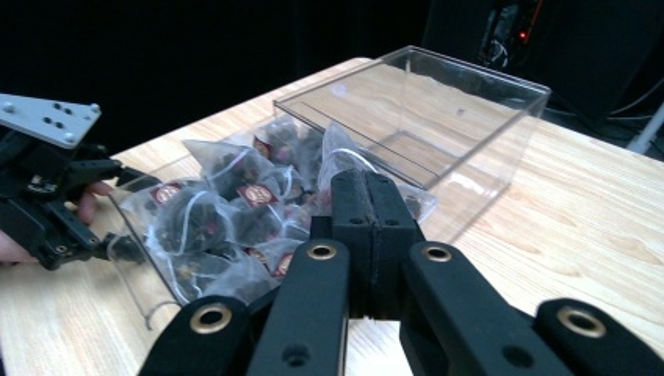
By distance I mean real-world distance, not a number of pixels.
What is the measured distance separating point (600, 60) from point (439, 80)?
4.634 feet

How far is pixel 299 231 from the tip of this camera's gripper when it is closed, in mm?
98

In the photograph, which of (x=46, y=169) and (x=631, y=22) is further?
(x=631, y=22)

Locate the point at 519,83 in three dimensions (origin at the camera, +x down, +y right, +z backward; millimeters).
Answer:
(-94, 170, -306)

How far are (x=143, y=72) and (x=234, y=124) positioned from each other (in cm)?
60.4

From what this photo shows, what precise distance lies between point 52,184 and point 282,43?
1.01 metres

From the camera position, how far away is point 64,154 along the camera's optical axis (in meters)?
0.25

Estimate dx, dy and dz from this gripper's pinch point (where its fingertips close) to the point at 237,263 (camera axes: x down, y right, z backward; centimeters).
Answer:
(3.6, -6.1, -7.7)

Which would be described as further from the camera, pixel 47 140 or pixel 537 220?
pixel 537 220

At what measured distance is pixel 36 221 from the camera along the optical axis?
0.24 m

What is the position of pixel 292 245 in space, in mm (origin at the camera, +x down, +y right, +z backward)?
(34, -23, -202)

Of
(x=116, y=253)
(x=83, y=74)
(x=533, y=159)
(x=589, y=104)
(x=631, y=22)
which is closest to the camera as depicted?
(x=116, y=253)

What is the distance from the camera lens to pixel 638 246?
30.5 centimetres

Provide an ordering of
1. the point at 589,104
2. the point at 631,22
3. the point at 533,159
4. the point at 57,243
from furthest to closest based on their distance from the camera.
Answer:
the point at 589,104
the point at 631,22
the point at 533,159
the point at 57,243

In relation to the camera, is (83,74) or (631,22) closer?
(83,74)

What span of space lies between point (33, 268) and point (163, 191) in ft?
0.57

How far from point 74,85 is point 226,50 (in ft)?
1.33

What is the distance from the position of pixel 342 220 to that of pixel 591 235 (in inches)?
13.17

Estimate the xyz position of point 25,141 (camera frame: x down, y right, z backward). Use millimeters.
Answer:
(-32, -212, -234)

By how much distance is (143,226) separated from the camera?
8.20 inches

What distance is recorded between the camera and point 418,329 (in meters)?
0.07

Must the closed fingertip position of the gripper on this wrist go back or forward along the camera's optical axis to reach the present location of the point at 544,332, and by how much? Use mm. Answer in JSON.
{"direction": "back", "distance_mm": 55}

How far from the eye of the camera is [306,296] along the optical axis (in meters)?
0.06

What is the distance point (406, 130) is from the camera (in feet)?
1.46

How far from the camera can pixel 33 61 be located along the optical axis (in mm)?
747

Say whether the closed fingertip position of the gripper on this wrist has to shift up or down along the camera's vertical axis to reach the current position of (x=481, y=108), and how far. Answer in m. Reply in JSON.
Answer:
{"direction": "up", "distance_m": 0.087}

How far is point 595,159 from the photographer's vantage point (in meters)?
0.40
